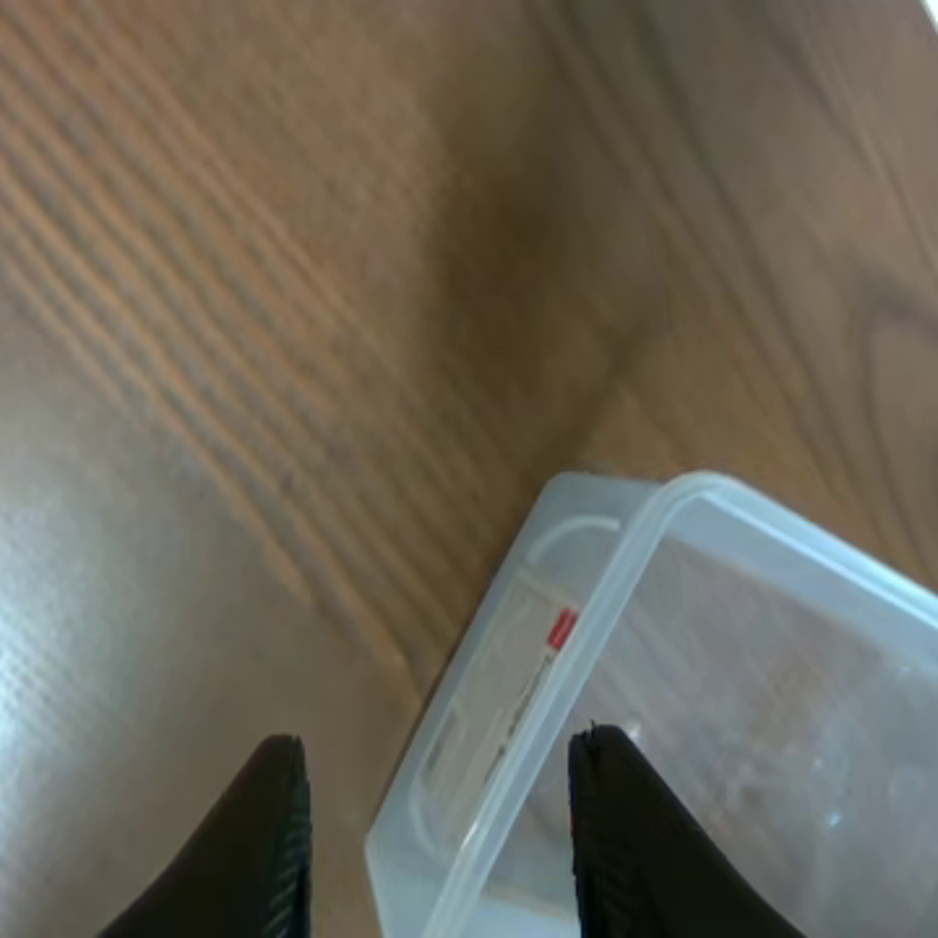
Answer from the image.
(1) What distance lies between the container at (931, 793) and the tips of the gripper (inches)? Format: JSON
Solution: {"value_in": 15.7}
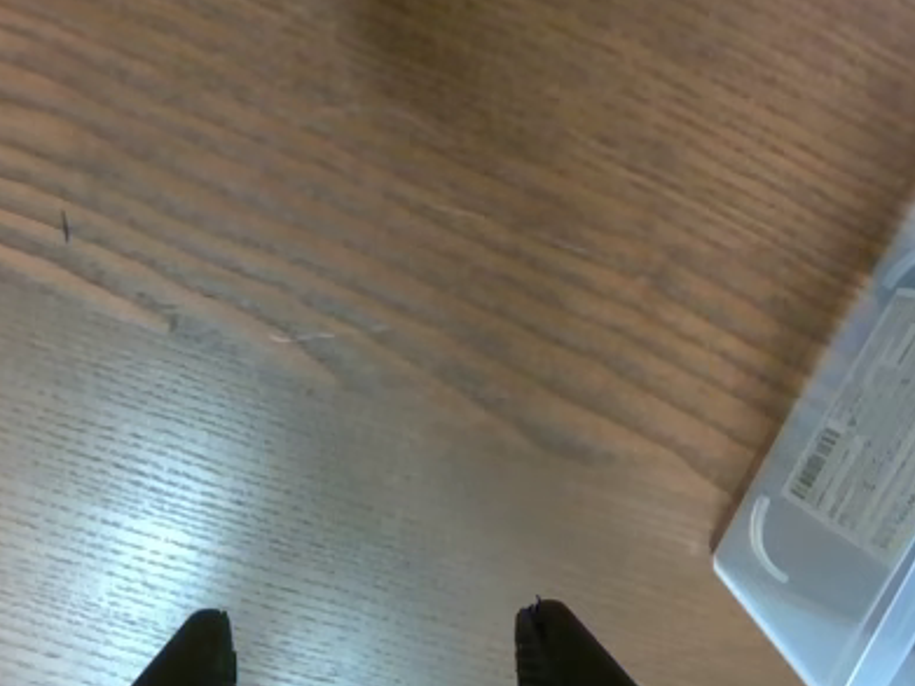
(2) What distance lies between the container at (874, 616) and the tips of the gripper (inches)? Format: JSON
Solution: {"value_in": 6.7}
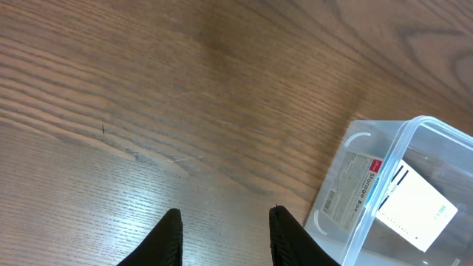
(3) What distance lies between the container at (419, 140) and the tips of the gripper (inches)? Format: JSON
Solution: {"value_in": 13.7}
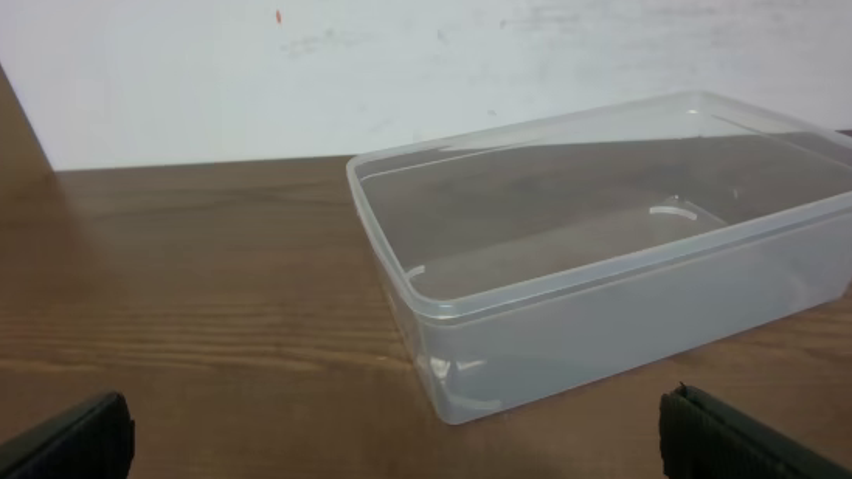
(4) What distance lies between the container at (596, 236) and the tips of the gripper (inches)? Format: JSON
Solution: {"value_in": 14.5}
